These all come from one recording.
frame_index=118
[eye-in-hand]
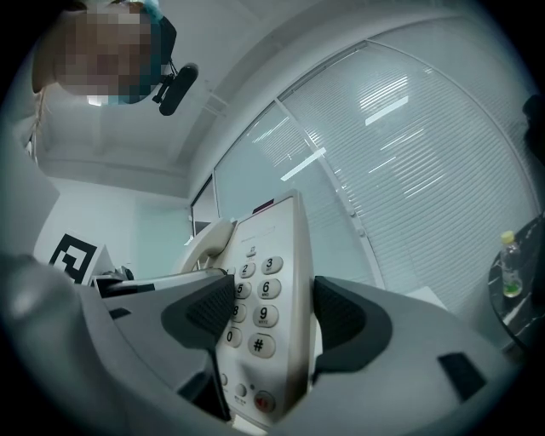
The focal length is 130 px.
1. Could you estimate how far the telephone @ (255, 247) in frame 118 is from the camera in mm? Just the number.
114
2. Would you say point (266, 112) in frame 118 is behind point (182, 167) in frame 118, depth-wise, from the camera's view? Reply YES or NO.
NO
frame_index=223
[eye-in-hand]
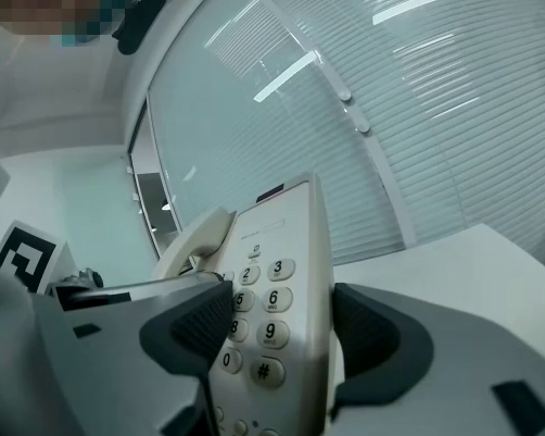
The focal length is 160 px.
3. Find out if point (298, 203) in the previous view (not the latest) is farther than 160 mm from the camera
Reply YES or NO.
NO
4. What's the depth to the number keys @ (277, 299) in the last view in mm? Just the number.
88
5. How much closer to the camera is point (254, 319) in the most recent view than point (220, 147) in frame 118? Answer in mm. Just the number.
1310
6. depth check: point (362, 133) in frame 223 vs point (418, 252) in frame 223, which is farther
point (362, 133) in frame 223
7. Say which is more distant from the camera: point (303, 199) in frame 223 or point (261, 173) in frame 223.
point (261, 173) in frame 223
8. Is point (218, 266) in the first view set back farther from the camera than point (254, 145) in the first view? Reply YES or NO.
NO
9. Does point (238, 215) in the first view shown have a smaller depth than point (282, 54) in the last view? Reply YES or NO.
NO
